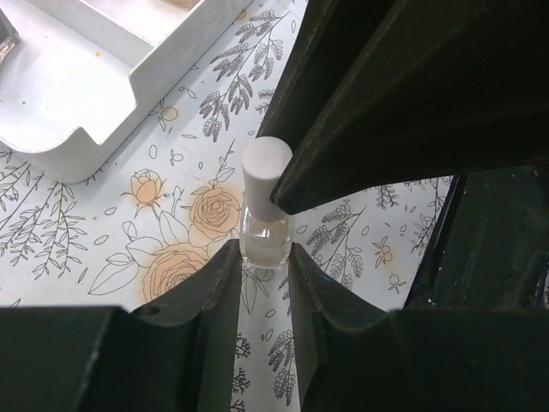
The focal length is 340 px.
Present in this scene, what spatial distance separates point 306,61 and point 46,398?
8.1 cm

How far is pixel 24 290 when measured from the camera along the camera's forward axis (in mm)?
157

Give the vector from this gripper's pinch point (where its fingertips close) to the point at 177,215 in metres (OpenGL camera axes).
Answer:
(-0.046, 0.014, -0.028)

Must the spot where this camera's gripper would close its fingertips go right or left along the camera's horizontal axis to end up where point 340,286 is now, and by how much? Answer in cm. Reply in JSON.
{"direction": "right", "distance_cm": 2.2}

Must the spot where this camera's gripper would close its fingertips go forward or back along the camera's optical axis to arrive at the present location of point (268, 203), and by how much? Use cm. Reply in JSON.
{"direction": "back", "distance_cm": 3.9}

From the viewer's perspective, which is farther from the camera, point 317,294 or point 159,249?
point 159,249

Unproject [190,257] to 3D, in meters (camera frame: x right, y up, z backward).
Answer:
(-0.039, -0.025, -0.172)

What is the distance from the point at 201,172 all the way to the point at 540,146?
14.8 centimetres

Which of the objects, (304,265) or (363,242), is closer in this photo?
(304,265)

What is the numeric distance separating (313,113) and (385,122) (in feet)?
0.099

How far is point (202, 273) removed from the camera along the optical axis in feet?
0.340

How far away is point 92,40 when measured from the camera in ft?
0.647

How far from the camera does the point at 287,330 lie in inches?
6.64

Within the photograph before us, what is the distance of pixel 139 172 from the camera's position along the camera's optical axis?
0.182m

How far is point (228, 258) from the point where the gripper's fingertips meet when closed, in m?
0.033

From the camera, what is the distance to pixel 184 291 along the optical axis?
0.090 m

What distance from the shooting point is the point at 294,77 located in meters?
0.088

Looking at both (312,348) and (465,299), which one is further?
(465,299)

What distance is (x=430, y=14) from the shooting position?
0.053 m

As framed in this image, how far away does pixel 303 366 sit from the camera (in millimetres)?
85

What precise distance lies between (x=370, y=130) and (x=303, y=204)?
33mm

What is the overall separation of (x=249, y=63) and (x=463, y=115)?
167 millimetres

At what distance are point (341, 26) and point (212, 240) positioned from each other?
125 mm

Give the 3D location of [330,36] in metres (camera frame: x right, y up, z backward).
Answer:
(0.015, 0.040, -0.078)

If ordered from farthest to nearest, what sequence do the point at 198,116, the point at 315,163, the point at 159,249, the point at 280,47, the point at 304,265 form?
the point at 280,47, the point at 198,116, the point at 159,249, the point at 304,265, the point at 315,163

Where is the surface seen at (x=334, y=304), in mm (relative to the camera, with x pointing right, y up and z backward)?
(16, -23, -81)

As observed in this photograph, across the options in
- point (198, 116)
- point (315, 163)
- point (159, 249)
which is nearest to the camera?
point (315, 163)
